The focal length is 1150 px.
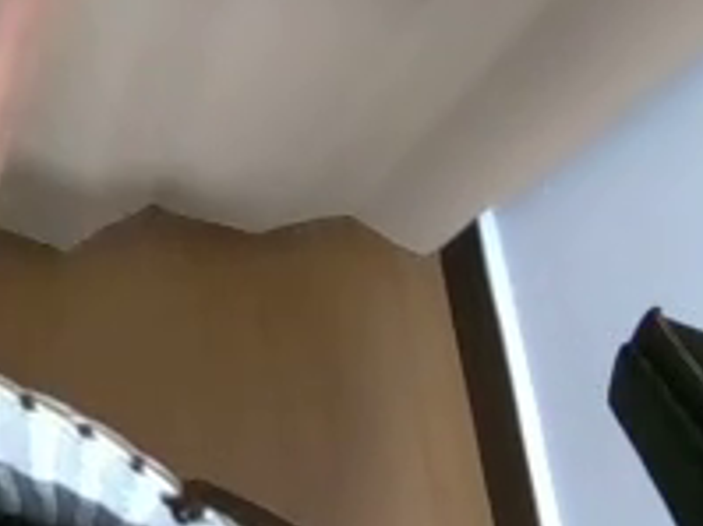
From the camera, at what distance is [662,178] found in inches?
37.65

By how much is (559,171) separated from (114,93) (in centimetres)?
39.9

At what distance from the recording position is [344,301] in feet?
3.977

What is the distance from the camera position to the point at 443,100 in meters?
0.995

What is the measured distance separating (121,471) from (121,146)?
42.6 cm

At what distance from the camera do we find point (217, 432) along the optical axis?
1.121 m

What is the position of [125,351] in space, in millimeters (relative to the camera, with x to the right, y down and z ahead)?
(-221, 85, 1107)

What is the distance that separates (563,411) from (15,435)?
57.8 centimetres

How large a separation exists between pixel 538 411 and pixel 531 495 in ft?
0.265

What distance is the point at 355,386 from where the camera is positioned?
1192 millimetres

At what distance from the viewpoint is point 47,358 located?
1.074m

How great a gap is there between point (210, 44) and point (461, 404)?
51.1 cm

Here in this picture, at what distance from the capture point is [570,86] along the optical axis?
0.951m

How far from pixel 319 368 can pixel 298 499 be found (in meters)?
0.135

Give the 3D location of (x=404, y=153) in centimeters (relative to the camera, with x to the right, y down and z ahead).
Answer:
(4.2, -9.6, 108.4)

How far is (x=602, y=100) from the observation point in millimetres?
960

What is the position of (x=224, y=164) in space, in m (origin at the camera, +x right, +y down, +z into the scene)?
(-0.119, -0.090, 1.072)

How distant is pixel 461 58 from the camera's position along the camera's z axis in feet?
3.076
